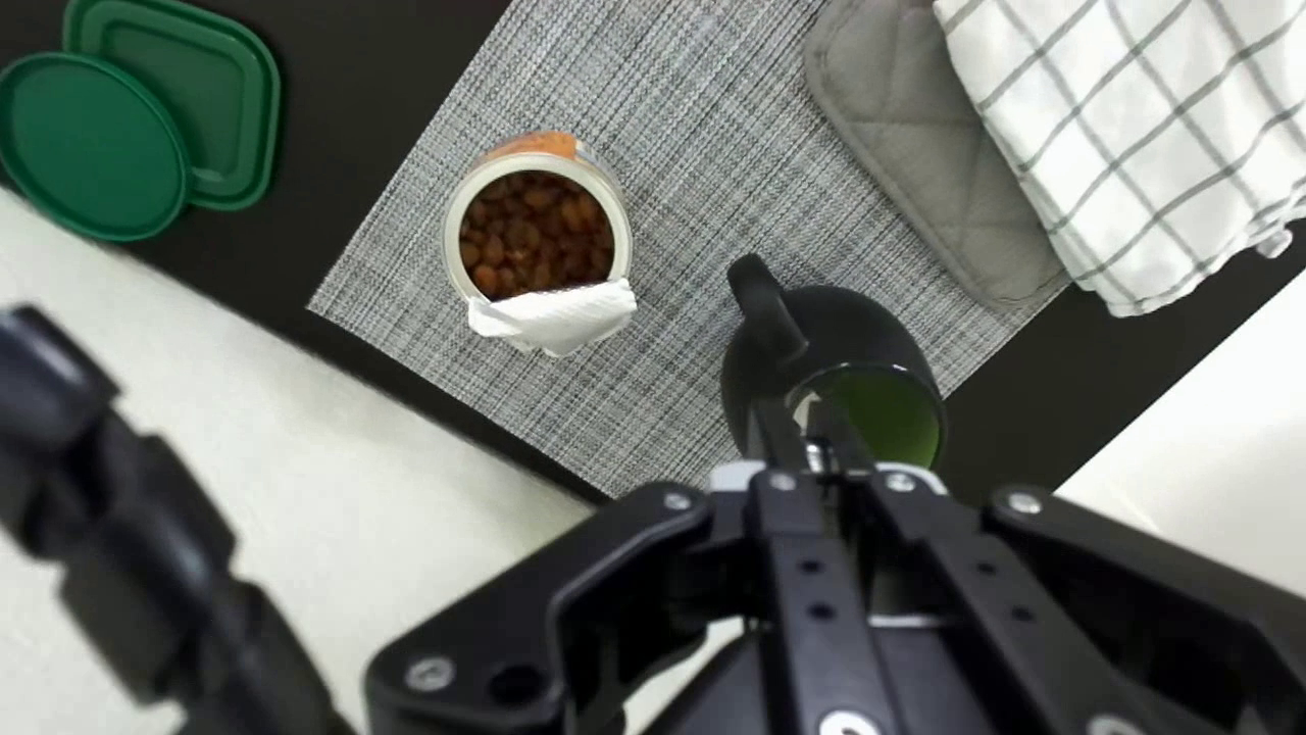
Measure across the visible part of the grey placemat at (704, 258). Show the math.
Actual span ≈ 25.1 cm
Endpoints: (566, 466), (810, 100)
Apparent span = √((810 − 566)² + (466 − 100)²) = 440 px
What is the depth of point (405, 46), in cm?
35.4
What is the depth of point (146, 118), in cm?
35.4
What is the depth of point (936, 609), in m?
0.098
